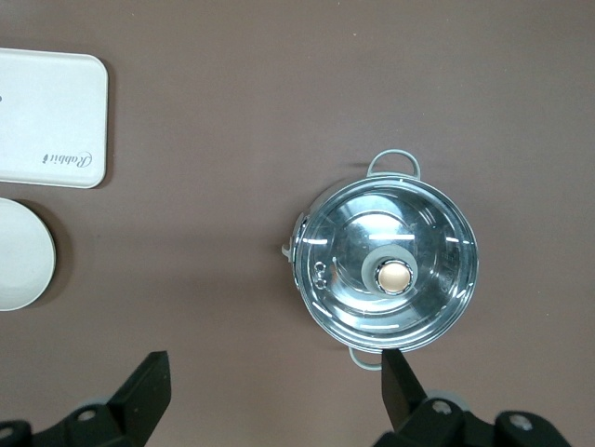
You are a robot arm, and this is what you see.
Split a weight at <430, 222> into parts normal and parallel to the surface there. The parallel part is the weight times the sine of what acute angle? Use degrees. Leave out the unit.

66

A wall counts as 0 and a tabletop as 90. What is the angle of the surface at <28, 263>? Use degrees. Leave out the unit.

88

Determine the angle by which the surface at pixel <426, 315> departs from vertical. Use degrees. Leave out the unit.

15

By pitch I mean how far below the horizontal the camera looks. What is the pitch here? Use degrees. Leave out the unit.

84

